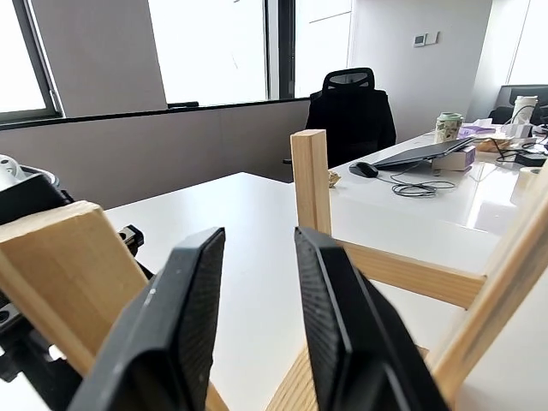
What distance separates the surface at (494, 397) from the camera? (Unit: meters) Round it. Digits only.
0.21

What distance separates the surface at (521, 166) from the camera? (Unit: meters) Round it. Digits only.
0.72

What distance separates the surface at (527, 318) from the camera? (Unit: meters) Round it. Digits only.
0.28

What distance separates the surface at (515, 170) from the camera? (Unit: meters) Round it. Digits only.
0.69

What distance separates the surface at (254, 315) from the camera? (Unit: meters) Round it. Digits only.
0.32

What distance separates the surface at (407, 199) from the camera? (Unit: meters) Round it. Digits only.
0.59

